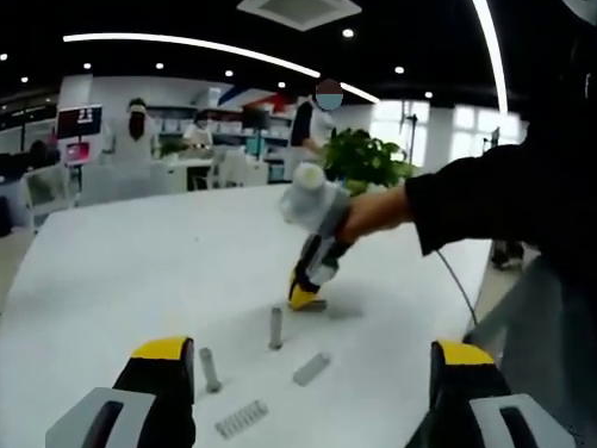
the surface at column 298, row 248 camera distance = 60.5 centimeters
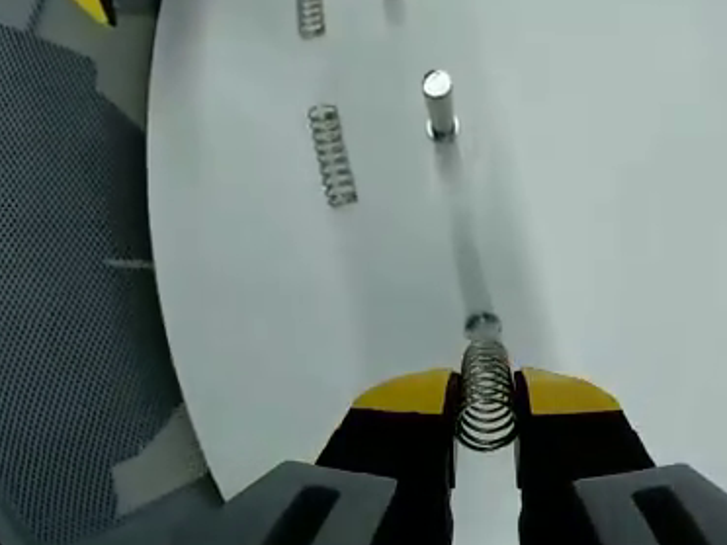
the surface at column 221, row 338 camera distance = 22.8 centimeters
